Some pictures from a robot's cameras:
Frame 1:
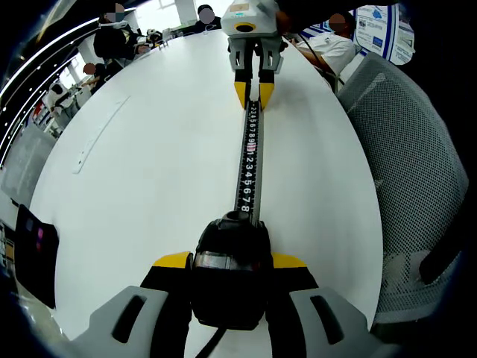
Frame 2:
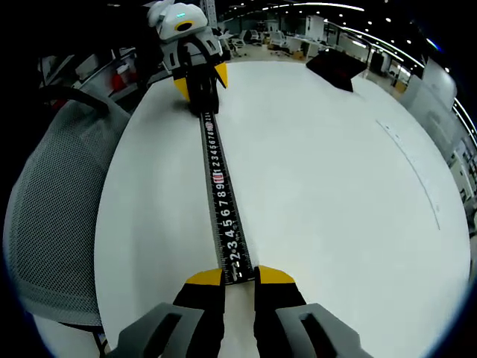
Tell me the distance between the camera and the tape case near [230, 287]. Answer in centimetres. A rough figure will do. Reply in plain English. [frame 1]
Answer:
I'd say 7 centimeters.
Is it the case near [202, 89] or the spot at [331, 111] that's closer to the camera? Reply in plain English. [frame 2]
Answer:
The case near [202, 89] is nearer the lens.
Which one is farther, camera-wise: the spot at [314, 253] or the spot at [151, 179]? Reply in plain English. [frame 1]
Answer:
The spot at [151, 179], by depth.
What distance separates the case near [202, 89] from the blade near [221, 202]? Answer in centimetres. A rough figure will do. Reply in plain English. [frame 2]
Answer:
My estimate is 18 centimeters.
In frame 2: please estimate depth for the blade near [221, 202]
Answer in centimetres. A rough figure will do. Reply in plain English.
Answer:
It's 15 centimeters away.
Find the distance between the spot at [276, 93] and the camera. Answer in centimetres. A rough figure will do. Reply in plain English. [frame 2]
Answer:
27 centimeters, roughly.
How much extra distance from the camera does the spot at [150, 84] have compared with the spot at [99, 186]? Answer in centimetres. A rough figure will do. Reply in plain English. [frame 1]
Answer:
Close to 18 centimeters.
